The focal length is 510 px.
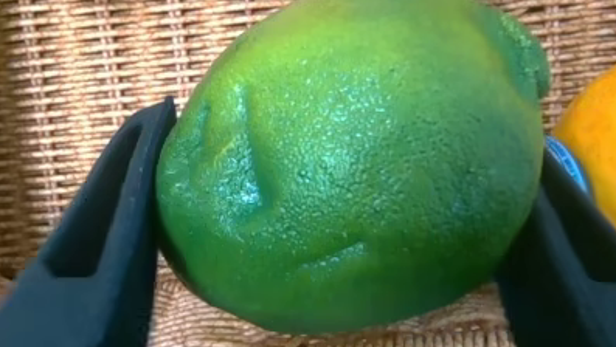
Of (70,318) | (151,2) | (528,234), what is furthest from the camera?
(151,2)

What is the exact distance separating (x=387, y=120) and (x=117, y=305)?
4.9 cm

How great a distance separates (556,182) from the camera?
0.101m

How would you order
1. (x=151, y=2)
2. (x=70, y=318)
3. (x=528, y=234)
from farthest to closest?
(x=151, y=2) → (x=528, y=234) → (x=70, y=318)

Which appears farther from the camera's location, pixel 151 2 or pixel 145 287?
pixel 151 2

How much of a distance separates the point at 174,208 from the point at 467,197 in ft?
0.162

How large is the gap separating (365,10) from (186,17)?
0.124 metres

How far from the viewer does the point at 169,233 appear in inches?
3.61

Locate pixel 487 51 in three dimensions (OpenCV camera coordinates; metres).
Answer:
(0.030, -0.020, 0.085)

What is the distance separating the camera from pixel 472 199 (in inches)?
3.16

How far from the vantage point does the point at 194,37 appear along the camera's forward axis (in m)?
0.193

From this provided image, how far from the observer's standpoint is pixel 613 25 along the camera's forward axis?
197 mm

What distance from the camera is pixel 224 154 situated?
82 millimetres

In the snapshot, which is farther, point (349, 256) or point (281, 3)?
point (281, 3)

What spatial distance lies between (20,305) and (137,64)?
139 mm

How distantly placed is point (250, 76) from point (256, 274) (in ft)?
0.108

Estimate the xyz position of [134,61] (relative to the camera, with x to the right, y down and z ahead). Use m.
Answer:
(-0.069, -0.044, 0.193)

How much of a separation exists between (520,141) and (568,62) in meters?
0.139

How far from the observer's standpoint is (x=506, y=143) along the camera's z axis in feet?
0.267

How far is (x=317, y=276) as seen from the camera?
0.268 feet

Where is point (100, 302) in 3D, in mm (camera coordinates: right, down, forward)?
(-31, 19, 73)

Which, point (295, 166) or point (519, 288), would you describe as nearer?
point (295, 166)

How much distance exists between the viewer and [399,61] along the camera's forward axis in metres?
0.078
